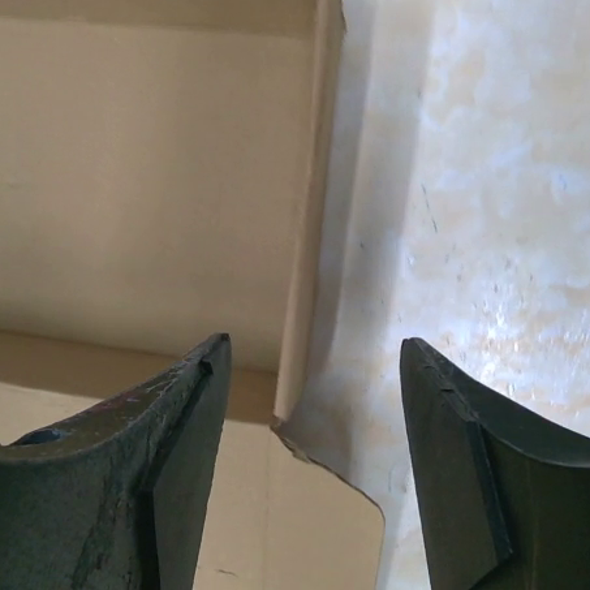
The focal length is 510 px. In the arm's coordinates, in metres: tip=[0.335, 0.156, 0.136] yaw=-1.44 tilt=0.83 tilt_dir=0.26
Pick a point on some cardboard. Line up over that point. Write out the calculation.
Cardboard: at (119, 126)
Going straight down, the gripper lands at: (345, 308)
Gap right in the picture ≈ -0.124 m
Gap up in the picture ≈ 0.098 m
Picture right, in the arm's axes = (cos(yaw), sin(yaw)) = (cos(-1.44), sin(-1.44)) = (0.130, -0.991)
Picture up, in the arm's axes = (-sin(yaw), cos(yaw)) = (0.991, 0.130)
Move = gap right × picture right + gap up × picture up = -0.124 × (0.130, -0.991) + 0.098 × (0.991, 0.130) = (0.081, 0.136) m
Goal = tip + move = (0.335, 0.156) + (0.081, 0.136) = (0.416, 0.292) m
Length of the move = √(0.081² + 0.136²) = 0.158 m
Lined up to begin with (within 0.02 m)? 0.158 ≥ 0.02, so no
